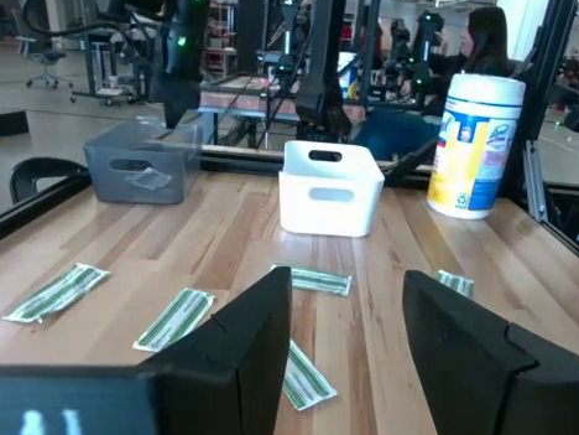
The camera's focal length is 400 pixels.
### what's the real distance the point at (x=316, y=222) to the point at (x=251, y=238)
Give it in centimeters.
roughly 8.7 cm

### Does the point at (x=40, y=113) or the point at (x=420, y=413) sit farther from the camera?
the point at (x=40, y=113)

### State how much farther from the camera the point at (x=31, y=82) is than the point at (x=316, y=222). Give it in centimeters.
roughly 437.5 cm

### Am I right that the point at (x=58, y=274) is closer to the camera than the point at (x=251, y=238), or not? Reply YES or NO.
YES

